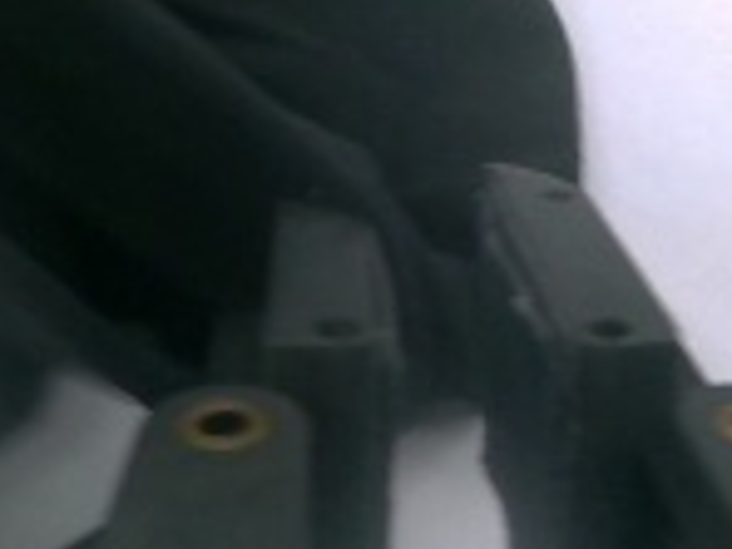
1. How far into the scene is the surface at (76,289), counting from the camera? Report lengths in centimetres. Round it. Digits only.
14
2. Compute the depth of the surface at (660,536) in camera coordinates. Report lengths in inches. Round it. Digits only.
3
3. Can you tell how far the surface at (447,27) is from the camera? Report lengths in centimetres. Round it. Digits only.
21
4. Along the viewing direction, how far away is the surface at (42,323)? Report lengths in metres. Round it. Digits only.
0.14
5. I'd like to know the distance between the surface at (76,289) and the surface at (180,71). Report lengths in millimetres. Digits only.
32
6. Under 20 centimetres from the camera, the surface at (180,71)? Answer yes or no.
yes
